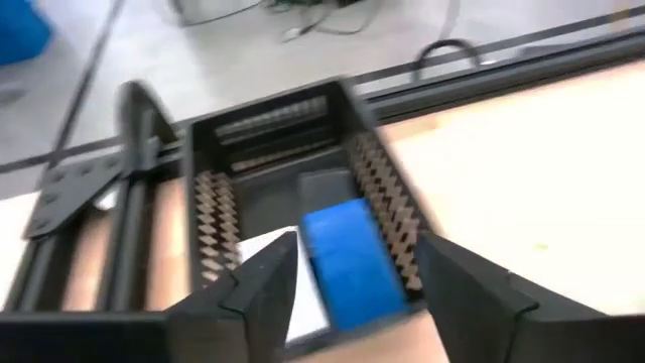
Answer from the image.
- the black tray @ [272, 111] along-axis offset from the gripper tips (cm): 13.3
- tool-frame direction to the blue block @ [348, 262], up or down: down
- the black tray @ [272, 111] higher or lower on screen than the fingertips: higher
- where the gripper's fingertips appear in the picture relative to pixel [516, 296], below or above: above
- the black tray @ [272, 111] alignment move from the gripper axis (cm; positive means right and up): [-4.7, 2.6]
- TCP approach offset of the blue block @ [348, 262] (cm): 3.9
